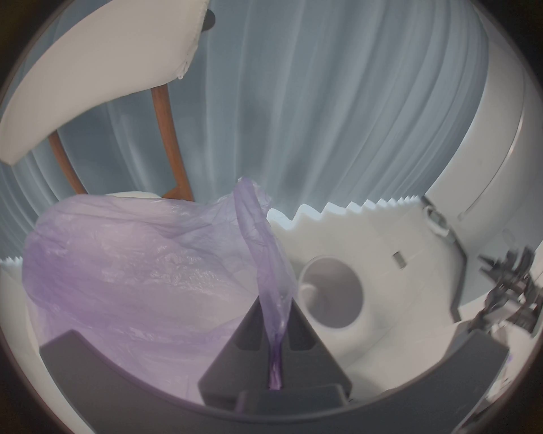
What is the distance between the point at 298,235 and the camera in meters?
0.78

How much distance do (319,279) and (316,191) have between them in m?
0.47

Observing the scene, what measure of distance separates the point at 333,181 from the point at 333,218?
0.29 meters

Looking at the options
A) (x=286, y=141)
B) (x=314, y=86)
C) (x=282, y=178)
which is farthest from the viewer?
(x=282, y=178)

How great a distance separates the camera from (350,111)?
456 mm

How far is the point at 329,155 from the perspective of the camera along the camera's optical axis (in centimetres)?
61.3

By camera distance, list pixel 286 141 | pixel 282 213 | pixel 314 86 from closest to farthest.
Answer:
pixel 314 86 → pixel 286 141 → pixel 282 213

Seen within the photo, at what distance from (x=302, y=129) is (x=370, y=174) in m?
0.55

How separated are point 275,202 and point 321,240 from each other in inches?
12.83

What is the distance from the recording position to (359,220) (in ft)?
3.06

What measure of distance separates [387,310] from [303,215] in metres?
0.70

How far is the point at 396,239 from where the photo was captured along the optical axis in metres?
0.87

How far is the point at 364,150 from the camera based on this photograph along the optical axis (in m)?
0.60

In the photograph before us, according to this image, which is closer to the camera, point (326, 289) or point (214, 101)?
point (214, 101)

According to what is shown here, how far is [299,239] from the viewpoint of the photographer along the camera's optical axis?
2.507 feet

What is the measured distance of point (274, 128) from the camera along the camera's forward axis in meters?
0.36

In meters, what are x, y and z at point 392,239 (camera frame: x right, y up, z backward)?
(0.871, -0.160, -0.865)

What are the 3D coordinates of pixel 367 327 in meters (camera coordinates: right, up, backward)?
(0.430, -0.493, -0.486)

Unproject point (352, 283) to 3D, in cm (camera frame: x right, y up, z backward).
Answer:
(26.1, -21.3, -41.1)

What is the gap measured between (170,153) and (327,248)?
773 millimetres

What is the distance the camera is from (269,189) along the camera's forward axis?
2.129ft

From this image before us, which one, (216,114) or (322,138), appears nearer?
(216,114)

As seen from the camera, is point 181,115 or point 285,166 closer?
point 181,115
